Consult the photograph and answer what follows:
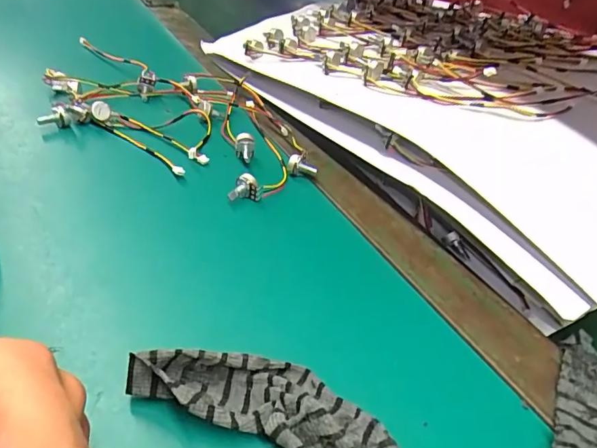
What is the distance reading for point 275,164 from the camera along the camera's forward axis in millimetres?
402

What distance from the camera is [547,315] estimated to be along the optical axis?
315 millimetres

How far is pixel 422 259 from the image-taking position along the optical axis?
32.6 centimetres

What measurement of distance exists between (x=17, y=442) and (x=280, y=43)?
17.74 inches

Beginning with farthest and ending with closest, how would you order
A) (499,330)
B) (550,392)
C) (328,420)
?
(499,330) → (550,392) → (328,420)

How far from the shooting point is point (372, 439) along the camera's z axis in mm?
207

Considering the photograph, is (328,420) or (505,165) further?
(505,165)

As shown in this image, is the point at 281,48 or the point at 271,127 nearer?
the point at 271,127

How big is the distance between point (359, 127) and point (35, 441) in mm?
319

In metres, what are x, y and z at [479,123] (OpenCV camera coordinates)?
(0.145, -0.081, 0.382)

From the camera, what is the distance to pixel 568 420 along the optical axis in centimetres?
24.1

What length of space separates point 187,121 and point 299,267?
18.6 cm

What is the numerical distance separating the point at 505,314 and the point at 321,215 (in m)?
0.144

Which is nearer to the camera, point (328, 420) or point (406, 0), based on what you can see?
point (328, 420)

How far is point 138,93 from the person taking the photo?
467 millimetres

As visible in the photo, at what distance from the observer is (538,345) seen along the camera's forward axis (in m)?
0.284

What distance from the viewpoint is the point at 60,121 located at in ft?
1.312

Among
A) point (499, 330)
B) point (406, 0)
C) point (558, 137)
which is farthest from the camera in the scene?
point (406, 0)

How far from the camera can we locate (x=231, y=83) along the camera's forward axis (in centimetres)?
49.1

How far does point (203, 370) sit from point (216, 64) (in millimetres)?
411

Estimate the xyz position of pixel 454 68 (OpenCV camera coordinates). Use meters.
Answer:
(0.143, -0.143, 0.436)

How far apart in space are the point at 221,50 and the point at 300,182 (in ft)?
0.828

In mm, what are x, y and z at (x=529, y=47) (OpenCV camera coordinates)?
(229, -175, 473)
